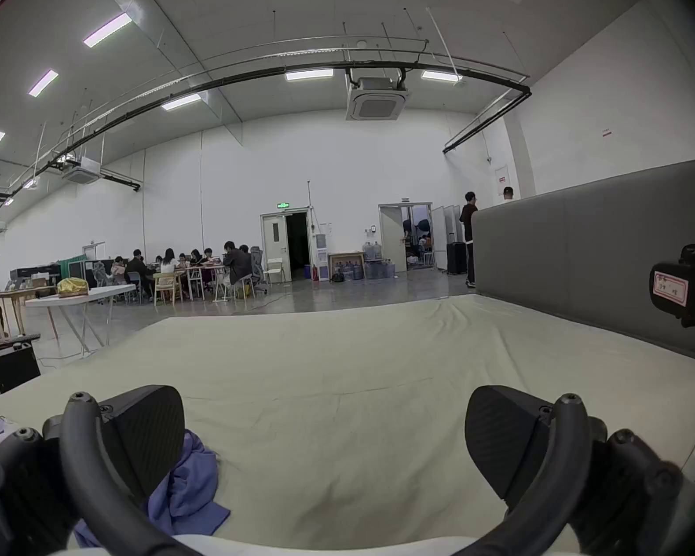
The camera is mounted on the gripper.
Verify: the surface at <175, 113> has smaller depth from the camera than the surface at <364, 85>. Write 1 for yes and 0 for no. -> 0
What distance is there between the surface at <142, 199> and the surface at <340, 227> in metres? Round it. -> Approx. 7.0 metres.
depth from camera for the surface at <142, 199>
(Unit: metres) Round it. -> Approx. 6.4 metres.
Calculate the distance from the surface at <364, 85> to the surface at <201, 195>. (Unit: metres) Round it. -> Approx. 6.0 metres.
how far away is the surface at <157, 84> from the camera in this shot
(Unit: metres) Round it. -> Approx. 3.4 metres.
